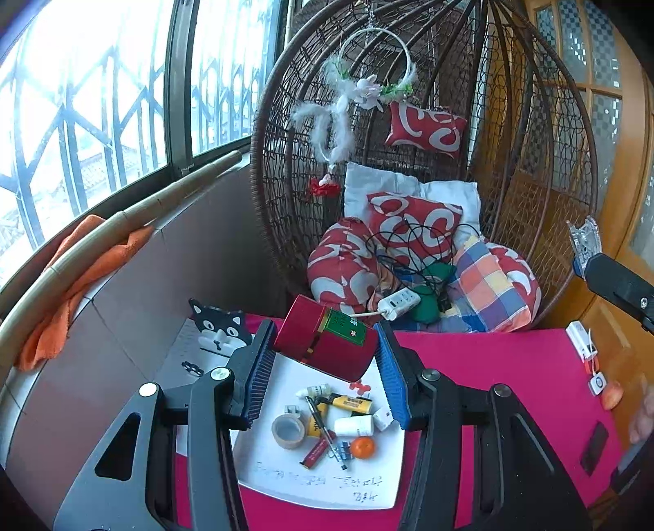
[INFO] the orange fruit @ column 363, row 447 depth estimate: 313 mm
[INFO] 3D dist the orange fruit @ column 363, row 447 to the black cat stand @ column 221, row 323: 321 mm
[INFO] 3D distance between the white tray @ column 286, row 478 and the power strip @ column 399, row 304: 446 mm
